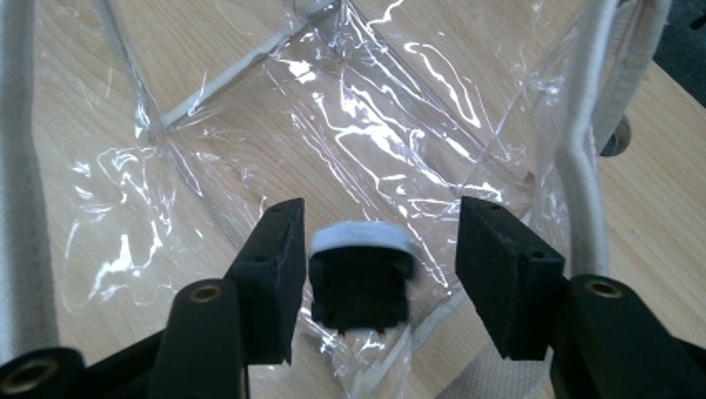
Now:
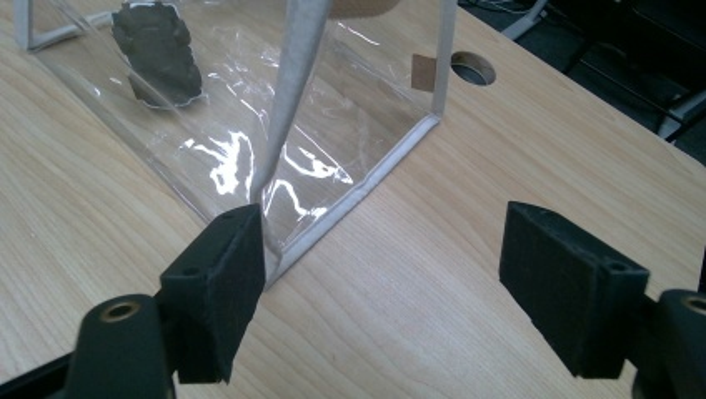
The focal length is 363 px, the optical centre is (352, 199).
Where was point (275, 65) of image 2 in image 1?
[373, 140]
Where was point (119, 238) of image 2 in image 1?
hidden
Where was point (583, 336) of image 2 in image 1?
on the gripper
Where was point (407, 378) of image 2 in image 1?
out of view
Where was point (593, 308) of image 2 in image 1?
on the gripper
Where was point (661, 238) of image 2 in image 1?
out of view
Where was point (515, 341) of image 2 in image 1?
out of view
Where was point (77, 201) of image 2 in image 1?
hidden
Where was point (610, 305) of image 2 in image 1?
on the gripper
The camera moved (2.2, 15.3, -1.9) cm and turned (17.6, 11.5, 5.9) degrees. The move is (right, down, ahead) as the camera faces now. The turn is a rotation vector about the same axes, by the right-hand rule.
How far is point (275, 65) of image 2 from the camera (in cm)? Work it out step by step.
In image 1: (373, 140)
Lens distortion: small
Corrected for the turn = (373, 140) rotated by (-17.6, -11.5, -5.9) degrees = (299, 255)
Parallax in y = 255 - 65 = 190 px
Pixels from centre = 255 - 199 = 56 px
Depth = (focal length * move down - pixels from centre * move ahead) / parallax = (363 * 15.3 - 56 * (-1.9)) / 190 = (5553.9 - (-106.4)) / 190 = 5660.3 / 190 = 29.8 cm
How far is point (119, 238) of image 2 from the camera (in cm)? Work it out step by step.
In image 1: hidden, so can't triangulate
Depth: about 20.3 cm
